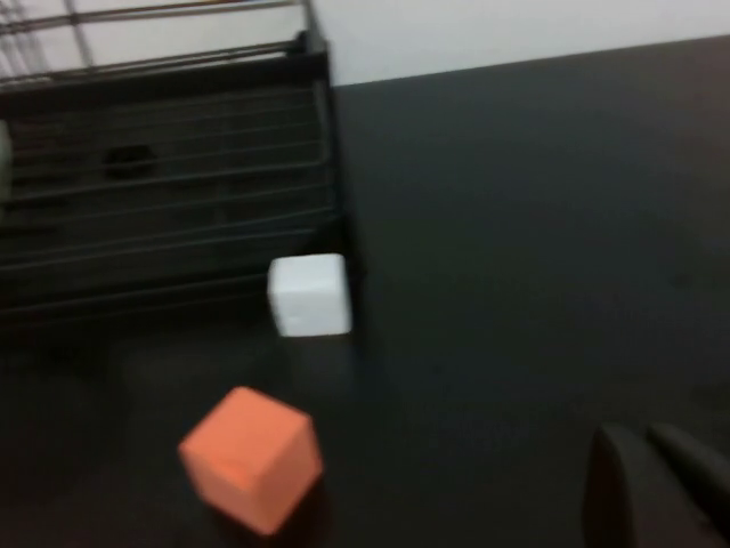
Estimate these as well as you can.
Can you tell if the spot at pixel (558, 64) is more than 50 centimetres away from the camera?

yep

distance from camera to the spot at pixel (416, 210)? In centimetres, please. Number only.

46.4

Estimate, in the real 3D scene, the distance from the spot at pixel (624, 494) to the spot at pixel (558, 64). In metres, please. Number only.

0.598

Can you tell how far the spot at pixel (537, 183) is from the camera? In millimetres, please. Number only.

483

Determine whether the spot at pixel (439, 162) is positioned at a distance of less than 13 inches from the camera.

nope

